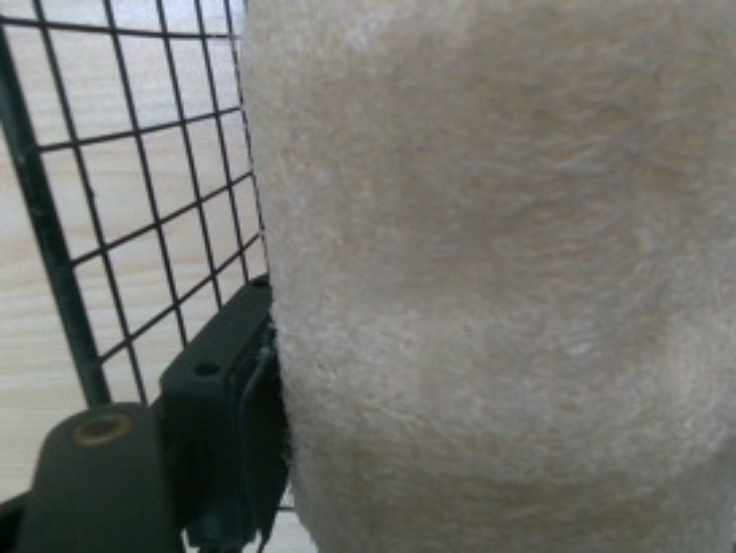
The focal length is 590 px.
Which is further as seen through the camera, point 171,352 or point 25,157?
point 171,352

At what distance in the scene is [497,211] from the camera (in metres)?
0.04

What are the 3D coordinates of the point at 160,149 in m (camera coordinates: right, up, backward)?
(-0.051, 0.032, -0.152)

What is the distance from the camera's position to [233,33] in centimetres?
13.8

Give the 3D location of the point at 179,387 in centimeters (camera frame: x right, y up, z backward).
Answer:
(-2.1, -1.3, -7.0)

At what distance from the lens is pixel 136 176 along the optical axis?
156mm

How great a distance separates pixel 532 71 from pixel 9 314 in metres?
0.18

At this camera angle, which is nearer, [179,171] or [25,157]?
[25,157]

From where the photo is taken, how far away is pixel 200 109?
0.479 ft

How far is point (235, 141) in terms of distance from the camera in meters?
0.15

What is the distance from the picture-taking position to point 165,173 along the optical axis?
154 millimetres

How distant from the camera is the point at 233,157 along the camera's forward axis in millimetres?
149

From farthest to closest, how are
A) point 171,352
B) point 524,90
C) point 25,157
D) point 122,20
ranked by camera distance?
point 171,352 > point 122,20 > point 25,157 > point 524,90

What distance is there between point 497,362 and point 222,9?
0.401ft

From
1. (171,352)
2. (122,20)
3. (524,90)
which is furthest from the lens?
(171,352)

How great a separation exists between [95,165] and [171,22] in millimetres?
42

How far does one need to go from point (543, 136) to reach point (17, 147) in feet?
0.18

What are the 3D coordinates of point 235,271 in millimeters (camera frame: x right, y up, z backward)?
(-34, 2, -160)

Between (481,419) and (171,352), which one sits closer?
(481,419)

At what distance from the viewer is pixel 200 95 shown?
0.475ft

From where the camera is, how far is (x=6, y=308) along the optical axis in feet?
0.58

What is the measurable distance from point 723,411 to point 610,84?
0.03 m
